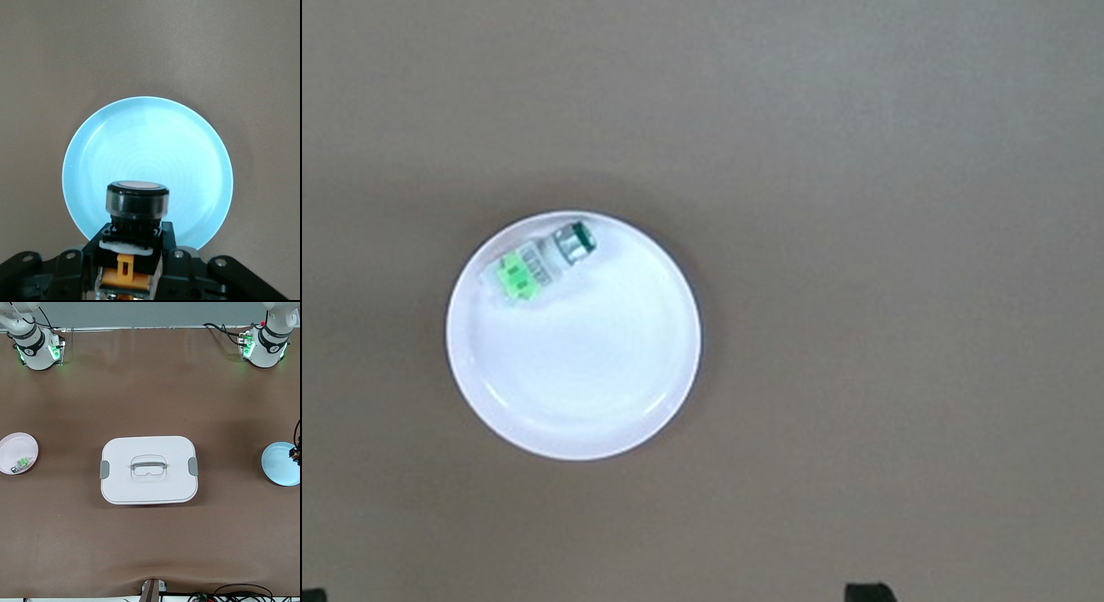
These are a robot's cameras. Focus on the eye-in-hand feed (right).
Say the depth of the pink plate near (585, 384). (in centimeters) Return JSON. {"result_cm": 64.9}
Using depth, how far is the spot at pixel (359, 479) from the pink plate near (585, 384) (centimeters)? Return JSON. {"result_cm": 19.7}
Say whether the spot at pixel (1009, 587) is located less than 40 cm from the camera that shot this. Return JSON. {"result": false}
